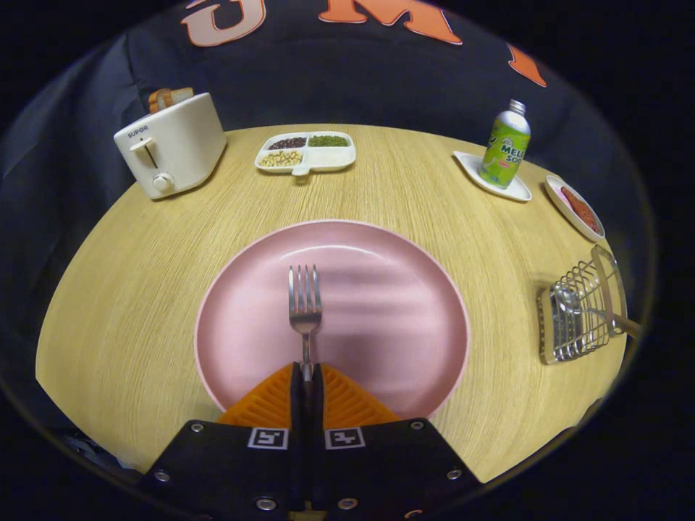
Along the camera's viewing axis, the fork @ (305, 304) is one hundred eighty-six millimetres out.
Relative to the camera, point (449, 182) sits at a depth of three hundred thirty-seven millimetres.
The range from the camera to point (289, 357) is one hundred sixty-four millimetres.
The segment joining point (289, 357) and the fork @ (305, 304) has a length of fifty-one millimetres.
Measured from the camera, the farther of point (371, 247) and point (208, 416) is point (371, 247).
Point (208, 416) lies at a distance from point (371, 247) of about two hundred thirty-two millimetres.
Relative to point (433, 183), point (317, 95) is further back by one hundred fifty-three millimetres.
